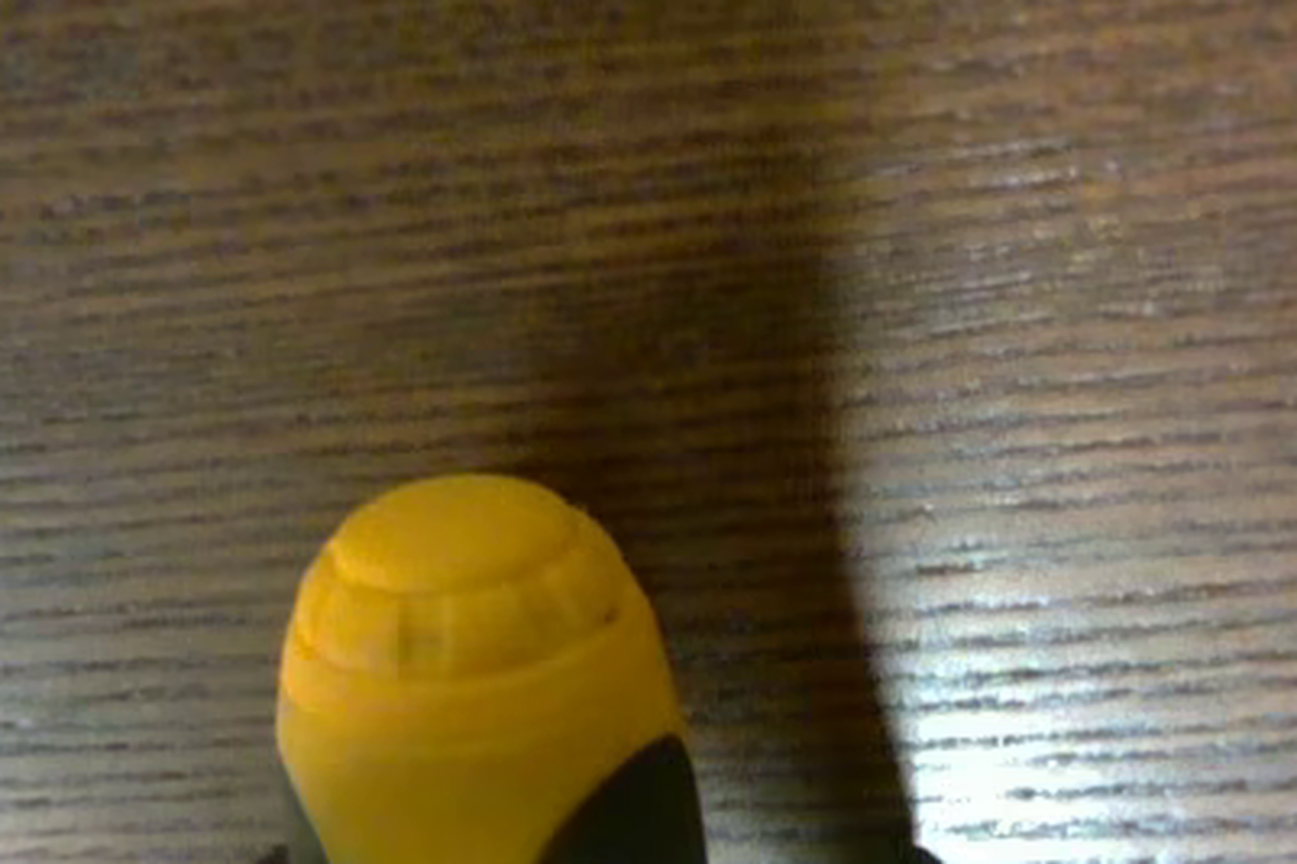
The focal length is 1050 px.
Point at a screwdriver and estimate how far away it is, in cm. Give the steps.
Position in the image: (480, 726)
Opposite edges: (295, 812), (691, 775)
Span in the image = sqrt((691 - 295)^2 + (812 - 775)^2) = 398 px
True span: about 2.5 cm
Depth = focal length * true span / span in the image = 1050 * 2.5 / 398 = 6.6 cm
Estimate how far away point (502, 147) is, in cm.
7.6
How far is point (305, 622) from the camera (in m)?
0.07
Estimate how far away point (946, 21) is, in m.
0.07
